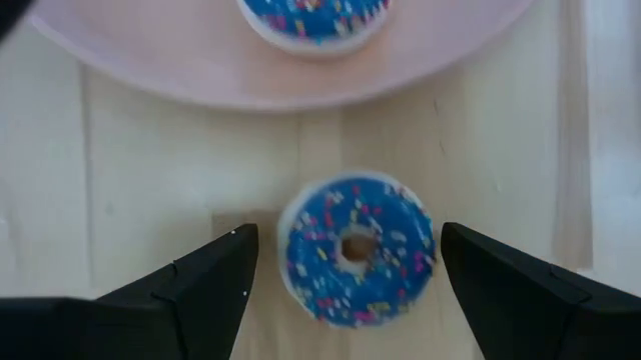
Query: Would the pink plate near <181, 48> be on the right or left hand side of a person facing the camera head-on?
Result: right
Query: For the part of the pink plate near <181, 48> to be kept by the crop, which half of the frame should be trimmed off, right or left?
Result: right
